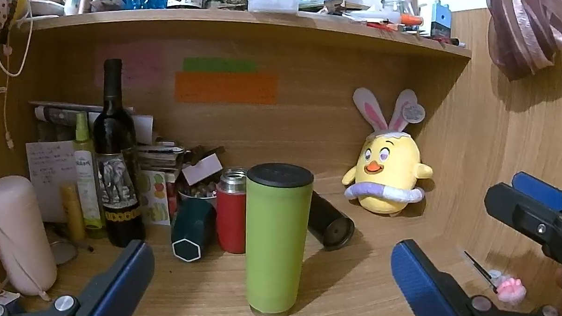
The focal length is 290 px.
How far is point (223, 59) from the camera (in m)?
0.54
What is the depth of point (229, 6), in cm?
33.4
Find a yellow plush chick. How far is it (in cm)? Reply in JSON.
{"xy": [388, 172], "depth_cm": 53.7}
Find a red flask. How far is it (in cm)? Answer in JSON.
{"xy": [233, 217], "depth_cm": 41.2}
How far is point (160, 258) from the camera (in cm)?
40.4
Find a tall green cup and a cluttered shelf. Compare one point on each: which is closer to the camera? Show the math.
Tall green cup: pixel (274, 245), depth ≈ 27.3 cm
Cluttered shelf: pixel (250, 23), depth ≈ 34.5 cm
Depths: 27.3 < 34.5
Closer: tall green cup
